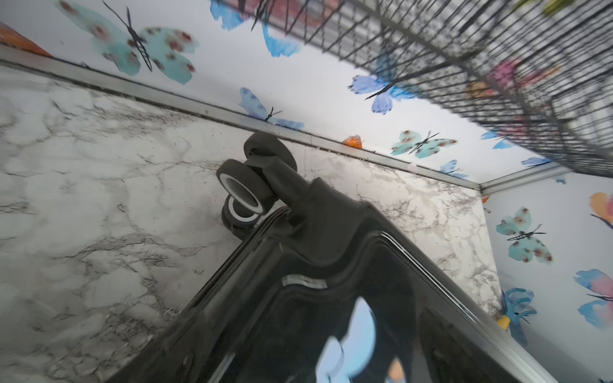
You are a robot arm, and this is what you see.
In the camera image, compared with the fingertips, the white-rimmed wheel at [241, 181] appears higher.
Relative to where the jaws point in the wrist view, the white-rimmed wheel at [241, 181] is 0.02 m up.
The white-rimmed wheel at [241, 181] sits 0.16 m from the camera.
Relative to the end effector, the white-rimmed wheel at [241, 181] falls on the left.
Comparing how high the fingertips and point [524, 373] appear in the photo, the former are higher.
